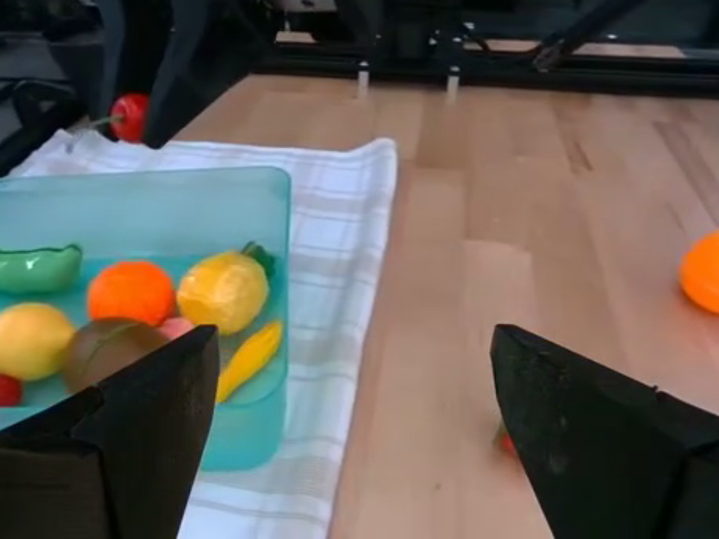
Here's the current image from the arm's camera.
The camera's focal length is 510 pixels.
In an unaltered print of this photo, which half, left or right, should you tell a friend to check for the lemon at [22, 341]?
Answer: Left.
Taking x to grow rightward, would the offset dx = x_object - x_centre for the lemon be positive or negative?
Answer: Negative.
